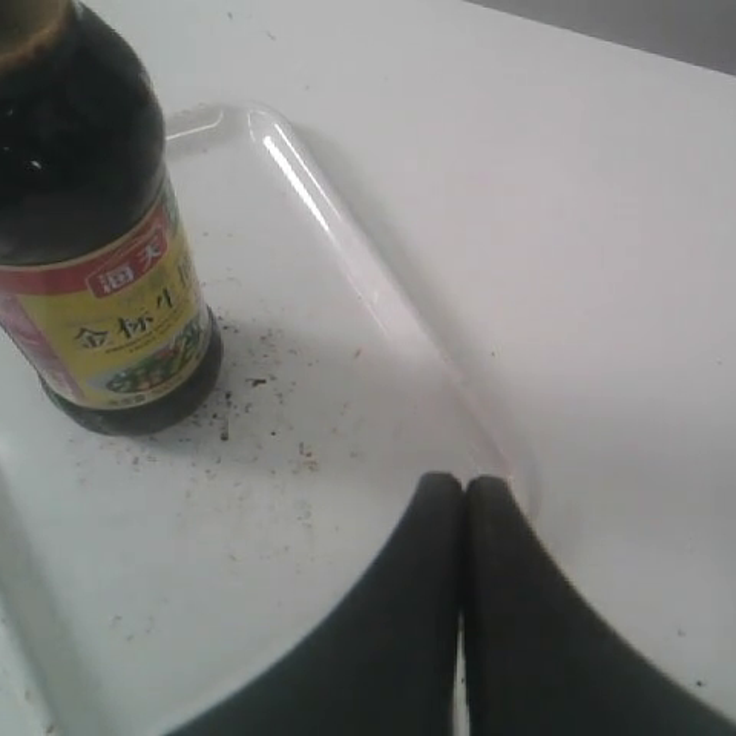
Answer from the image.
end effector lateral offset to the tray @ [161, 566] - left: 11.1 cm
TCP correction for the bottle - left: 9.8 cm, up: 1.6 cm
required vertical end effector shift to the tray, wrist frame - down: 10.9 cm
